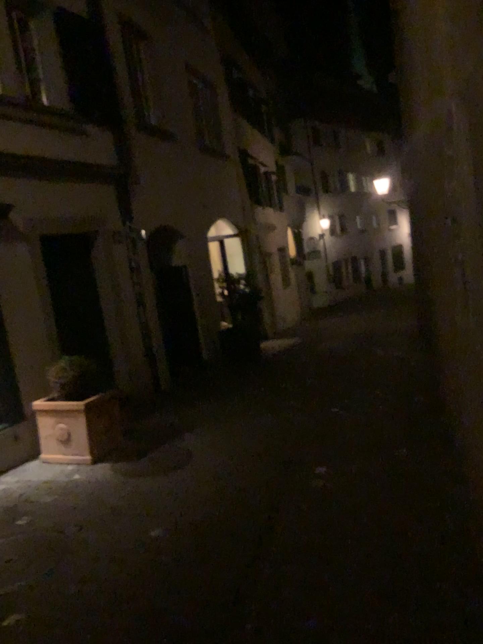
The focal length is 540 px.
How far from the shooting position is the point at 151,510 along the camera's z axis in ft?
12.2

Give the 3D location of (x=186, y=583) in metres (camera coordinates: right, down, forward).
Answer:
(-0.28, 1.38, 2.78)

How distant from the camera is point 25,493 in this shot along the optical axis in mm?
4281

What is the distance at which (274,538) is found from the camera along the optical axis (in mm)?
3137

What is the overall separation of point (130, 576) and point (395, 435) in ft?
8.25

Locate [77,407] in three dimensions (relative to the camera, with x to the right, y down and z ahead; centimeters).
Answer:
(-143, 81, 476)

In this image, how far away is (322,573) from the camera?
2.71m

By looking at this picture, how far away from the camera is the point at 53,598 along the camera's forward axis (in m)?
2.80

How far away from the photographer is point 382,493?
3488 mm

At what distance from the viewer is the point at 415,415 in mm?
4953

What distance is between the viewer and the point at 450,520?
2.97 metres

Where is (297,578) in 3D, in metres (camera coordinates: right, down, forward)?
(0.28, 1.32, 2.71)

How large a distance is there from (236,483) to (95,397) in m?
1.63

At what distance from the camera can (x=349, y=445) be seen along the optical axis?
177 inches
